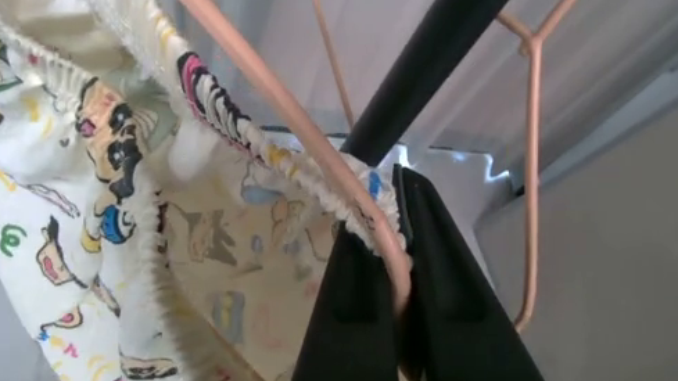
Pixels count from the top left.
In this picture, how far from the camera is point 574,202?
[A] 83 centimetres
[B] 57 centimetres
[C] 38 centimetres
[D] 122 centimetres
-> [D]
How far away from the viewer does point 462,82 sit?
[A] 125 centimetres
[B] 85 centimetres
[C] 58 centimetres
-> [A]
In the actual world, point 574,202 is how far from point 663,135?
[A] 28 centimetres
[B] 17 centimetres
-> [A]
